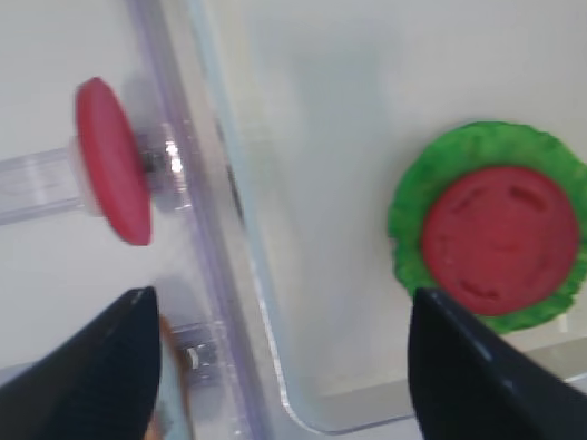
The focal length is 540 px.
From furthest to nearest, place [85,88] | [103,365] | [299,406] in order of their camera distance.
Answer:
[299,406] → [85,88] → [103,365]

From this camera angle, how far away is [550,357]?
0.339m

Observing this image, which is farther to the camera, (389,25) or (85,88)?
(389,25)

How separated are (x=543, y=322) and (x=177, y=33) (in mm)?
257

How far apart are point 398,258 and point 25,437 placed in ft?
0.825

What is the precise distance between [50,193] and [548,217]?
0.268 metres

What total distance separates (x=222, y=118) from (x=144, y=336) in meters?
0.207

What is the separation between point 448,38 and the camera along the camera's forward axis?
302 millimetres

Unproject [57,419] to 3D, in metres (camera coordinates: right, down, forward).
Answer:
(-0.030, 0.025, 0.072)

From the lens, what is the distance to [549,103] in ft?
1.036

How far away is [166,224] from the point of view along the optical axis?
0.308 meters

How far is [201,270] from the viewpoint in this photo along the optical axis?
0.314m

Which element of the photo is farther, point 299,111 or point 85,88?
point 299,111

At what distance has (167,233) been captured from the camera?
0.309m

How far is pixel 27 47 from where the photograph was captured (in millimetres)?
281

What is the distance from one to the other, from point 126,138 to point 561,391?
0.236 meters

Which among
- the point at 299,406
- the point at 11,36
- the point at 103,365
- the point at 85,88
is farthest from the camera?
the point at 299,406

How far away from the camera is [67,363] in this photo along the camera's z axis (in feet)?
0.282

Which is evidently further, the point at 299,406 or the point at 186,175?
the point at 299,406

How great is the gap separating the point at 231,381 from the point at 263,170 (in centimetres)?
12.6

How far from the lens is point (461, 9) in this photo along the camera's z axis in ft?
0.983

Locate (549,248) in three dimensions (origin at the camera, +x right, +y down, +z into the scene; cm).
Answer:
(13.6, 1.5, 29.7)

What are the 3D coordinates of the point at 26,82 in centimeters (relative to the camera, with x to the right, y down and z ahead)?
(-14.2, -7.3, 28.4)
